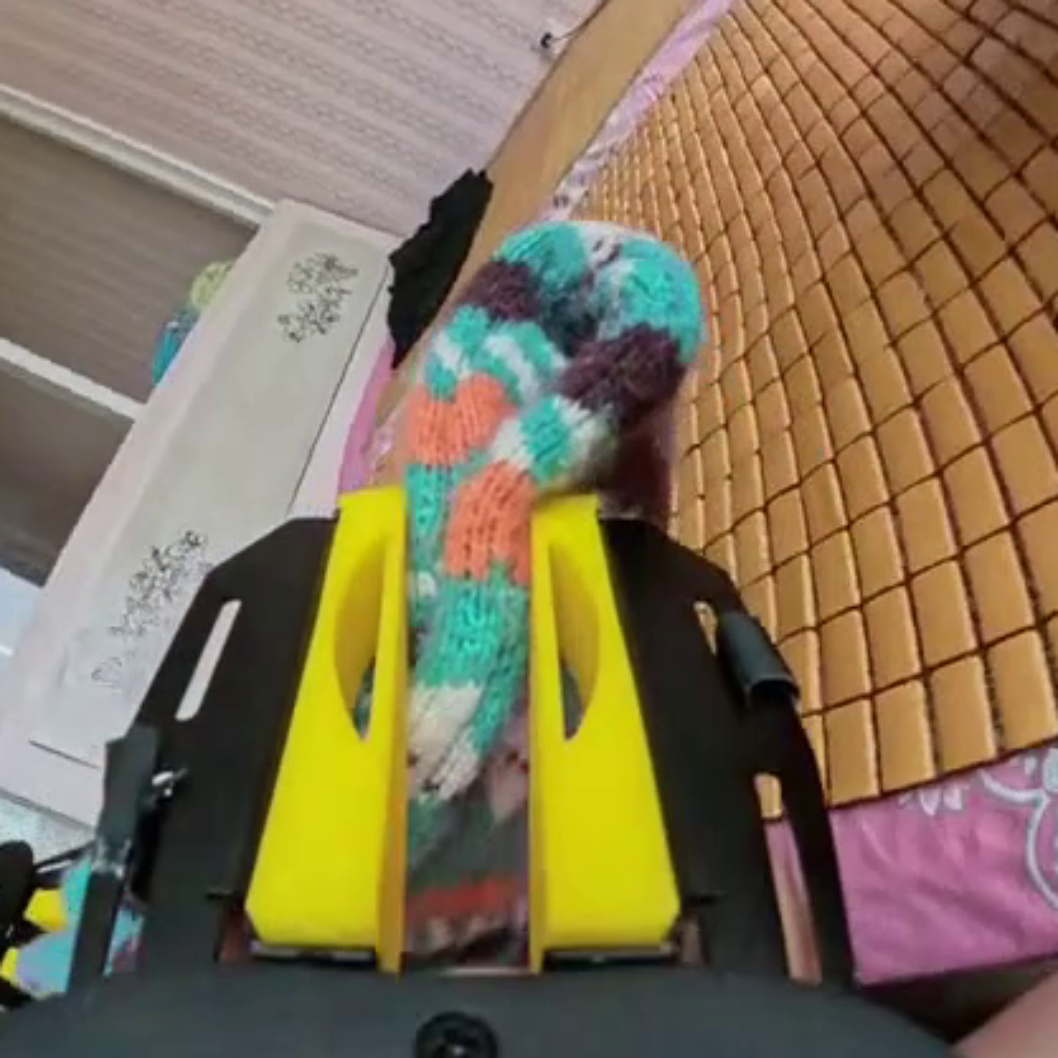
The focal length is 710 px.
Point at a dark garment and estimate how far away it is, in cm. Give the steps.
Location: (427, 265)
Edge pixels: (388, 327), (486, 173)
Size in pixels = √((486 - 388)² + (327 - 173)²) = 183 px
Real size ≈ 47.7 cm
Depth = focal length · real size / size in pixels = 710 · 47.7 / 183 = 185.1 cm
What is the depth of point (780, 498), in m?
0.347
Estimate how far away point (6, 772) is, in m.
1.177
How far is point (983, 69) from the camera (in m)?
0.295
